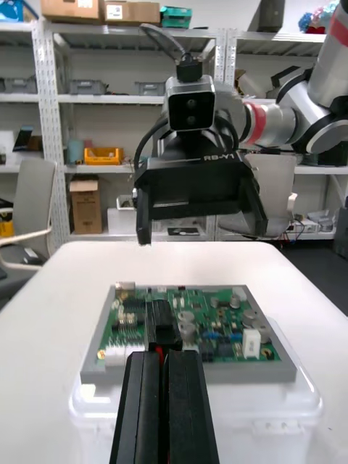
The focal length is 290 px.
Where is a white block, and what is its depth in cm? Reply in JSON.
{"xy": [251, 341], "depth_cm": 25.7}
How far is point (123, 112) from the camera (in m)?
2.87
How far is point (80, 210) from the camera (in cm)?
277.3
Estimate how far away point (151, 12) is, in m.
2.20
